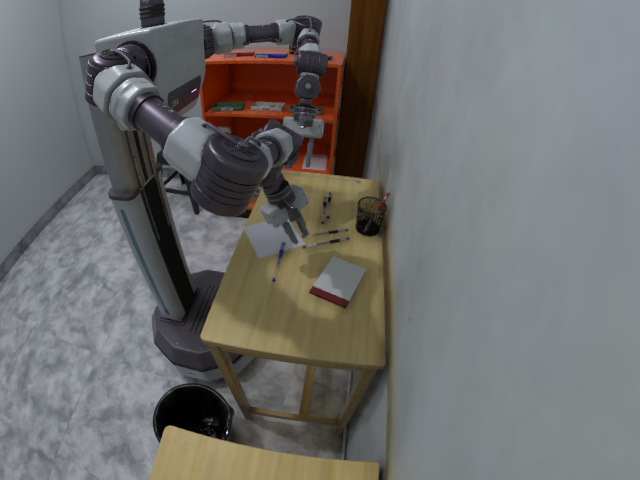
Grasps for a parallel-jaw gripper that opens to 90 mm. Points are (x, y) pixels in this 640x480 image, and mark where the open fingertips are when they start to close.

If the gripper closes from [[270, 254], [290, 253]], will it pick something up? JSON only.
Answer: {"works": true}

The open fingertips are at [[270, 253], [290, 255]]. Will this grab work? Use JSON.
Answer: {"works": true}

